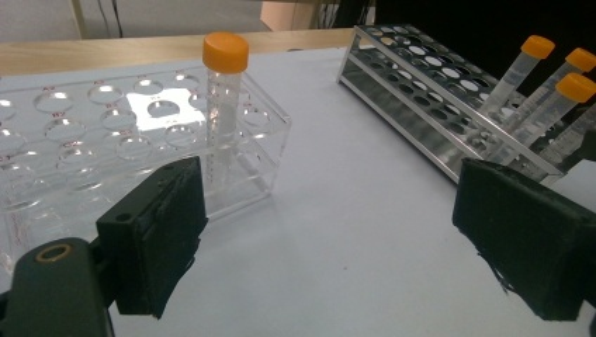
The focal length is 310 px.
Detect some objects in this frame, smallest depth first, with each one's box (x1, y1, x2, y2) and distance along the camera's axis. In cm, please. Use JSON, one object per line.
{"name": "clear plastic tube rack", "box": [0, 62, 291, 272], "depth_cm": 14.0}
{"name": "metal test tube rack", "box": [337, 24, 565, 185], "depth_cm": 34.0}

